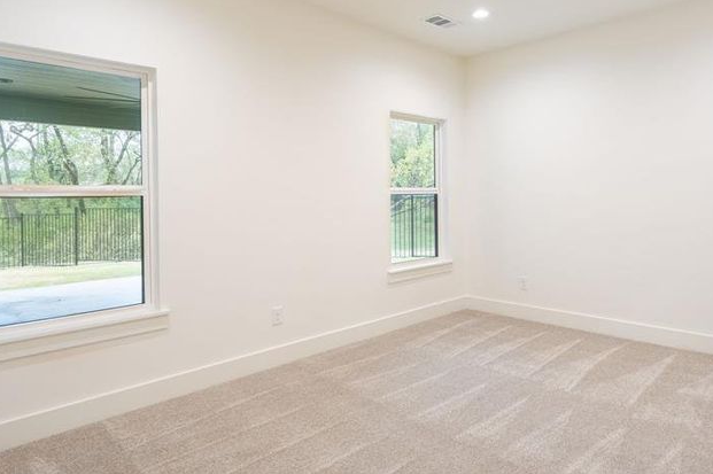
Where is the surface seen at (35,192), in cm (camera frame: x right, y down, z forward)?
(-173, -25, 268)

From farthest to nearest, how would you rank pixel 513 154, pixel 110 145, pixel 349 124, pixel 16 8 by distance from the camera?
1. pixel 513 154
2. pixel 349 124
3. pixel 110 145
4. pixel 16 8

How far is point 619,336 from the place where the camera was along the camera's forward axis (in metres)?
4.15

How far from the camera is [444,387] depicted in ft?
10.6

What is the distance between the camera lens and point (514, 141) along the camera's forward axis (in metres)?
4.77

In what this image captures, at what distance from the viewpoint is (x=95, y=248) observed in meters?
2.96

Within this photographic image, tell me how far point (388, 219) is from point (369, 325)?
0.96 metres

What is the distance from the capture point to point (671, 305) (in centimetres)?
385

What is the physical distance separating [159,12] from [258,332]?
2227mm

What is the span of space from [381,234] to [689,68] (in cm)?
286

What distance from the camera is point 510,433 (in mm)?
2608

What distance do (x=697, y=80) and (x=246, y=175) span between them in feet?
11.6

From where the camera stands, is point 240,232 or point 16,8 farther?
point 240,232

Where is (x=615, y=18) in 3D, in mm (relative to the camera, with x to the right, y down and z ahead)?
(2258, -1893, 3913)

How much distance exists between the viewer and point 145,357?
10.00 ft

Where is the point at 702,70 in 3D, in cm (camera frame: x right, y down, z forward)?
(270, -130, 351)

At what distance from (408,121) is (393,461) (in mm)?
3247

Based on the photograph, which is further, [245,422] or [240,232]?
[240,232]

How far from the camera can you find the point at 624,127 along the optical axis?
13.1 ft

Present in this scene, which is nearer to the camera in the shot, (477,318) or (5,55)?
(5,55)

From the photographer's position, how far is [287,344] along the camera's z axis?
12.2 ft

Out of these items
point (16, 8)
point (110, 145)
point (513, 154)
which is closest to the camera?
point (16, 8)

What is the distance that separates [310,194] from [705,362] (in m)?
3.21
